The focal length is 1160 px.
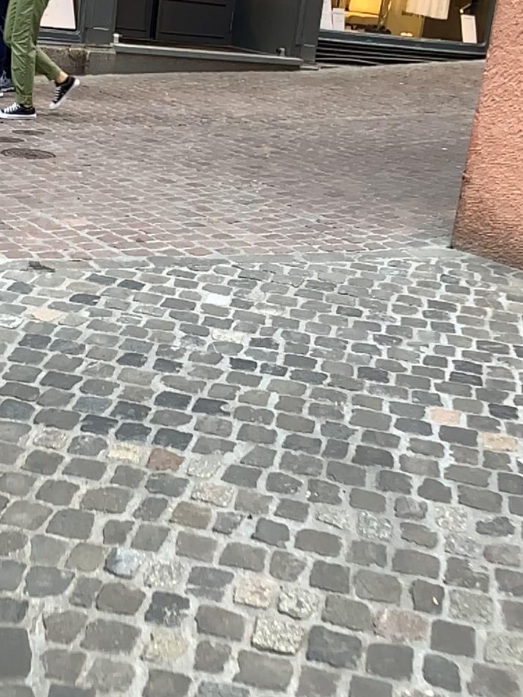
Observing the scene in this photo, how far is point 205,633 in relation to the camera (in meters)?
2.20

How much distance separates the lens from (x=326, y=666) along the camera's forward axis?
7.07 feet

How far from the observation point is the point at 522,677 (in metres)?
2.19

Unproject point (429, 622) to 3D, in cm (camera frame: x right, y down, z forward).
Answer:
(33, 53, 231)

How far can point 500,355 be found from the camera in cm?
362

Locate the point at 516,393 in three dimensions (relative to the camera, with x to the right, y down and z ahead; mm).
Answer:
(728, 127, 3360)

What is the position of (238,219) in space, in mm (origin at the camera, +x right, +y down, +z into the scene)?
(-95, -533, 4760)

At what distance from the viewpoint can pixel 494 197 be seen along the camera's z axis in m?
4.56

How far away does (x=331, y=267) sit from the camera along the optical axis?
4.28 metres

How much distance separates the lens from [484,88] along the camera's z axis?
4.51m

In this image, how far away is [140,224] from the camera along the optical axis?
15.0ft

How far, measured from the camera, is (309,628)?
2.25 meters
